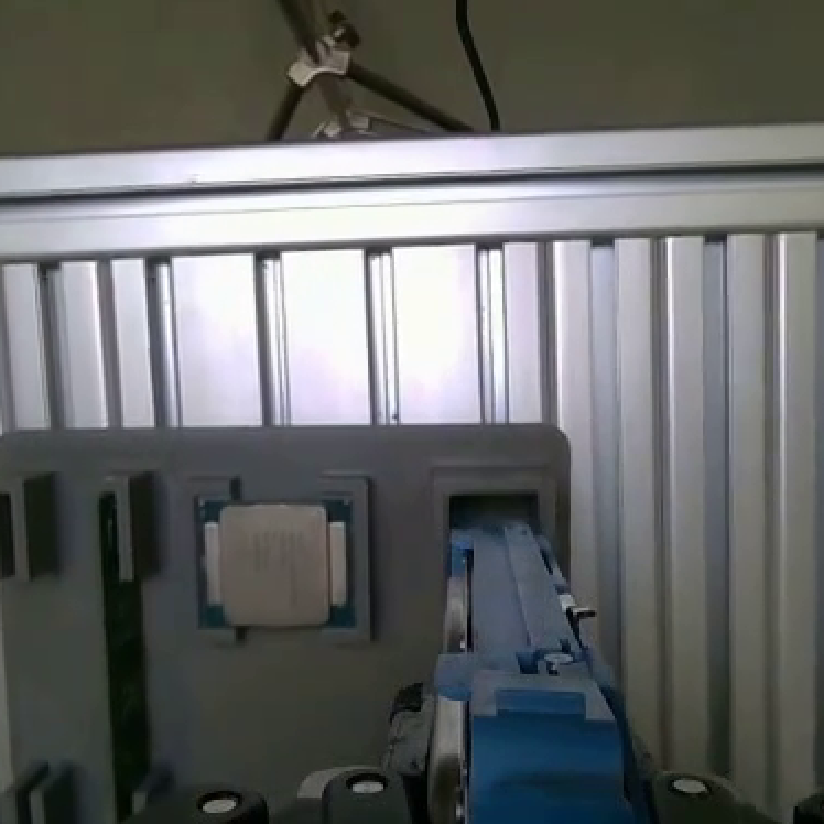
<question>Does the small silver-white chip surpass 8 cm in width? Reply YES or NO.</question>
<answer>NO</answer>
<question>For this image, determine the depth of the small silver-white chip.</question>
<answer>29.5 cm, roughly.</answer>
